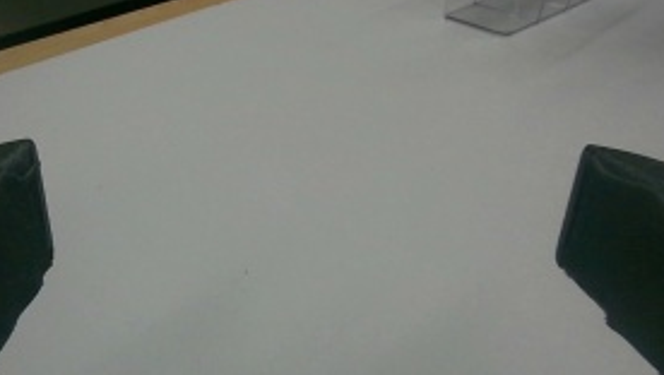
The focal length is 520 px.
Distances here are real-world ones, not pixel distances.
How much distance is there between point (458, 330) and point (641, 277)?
0.121 meters

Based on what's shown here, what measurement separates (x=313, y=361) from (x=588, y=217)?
0.117 metres

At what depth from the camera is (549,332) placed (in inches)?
7.64

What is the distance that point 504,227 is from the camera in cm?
23.7

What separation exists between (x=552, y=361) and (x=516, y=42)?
0.917ft

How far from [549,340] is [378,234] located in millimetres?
75

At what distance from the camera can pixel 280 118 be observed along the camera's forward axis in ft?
0.999

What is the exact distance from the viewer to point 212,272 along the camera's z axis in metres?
0.208

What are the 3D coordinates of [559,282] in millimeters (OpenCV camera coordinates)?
(87, 37, 213)

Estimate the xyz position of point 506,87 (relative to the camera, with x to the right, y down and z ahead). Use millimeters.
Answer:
(108, -63, 343)

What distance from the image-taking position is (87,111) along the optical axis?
0.306m

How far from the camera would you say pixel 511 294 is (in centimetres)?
20.8

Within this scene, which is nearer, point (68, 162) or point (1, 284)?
point (1, 284)

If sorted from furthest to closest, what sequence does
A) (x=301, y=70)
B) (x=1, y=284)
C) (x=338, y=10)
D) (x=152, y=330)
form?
(x=338, y=10) > (x=301, y=70) > (x=152, y=330) > (x=1, y=284)

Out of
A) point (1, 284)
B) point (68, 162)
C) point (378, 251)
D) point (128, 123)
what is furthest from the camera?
point (128, 123)

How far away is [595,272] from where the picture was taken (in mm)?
86

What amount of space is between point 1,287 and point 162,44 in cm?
35.6

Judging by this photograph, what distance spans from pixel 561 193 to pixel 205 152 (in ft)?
0.578

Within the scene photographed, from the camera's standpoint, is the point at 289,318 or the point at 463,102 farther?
the point at 463,102

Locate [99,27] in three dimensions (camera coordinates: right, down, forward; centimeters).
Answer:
(-22.1, -15.3, 47.0)

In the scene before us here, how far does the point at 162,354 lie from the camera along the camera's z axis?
177 millimetres

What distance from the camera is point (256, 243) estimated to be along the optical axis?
222 mm
